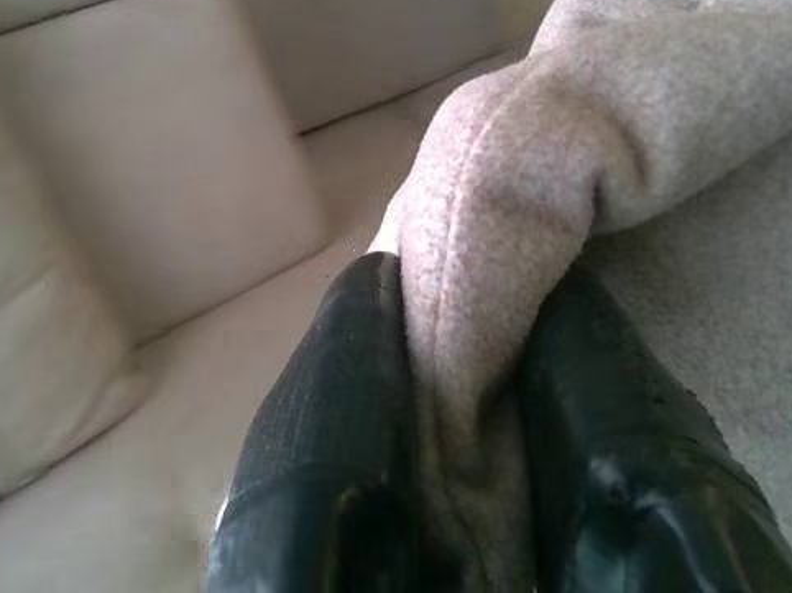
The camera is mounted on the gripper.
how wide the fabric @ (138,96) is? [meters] 0.297 m
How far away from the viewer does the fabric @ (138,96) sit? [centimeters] 82.7 cm
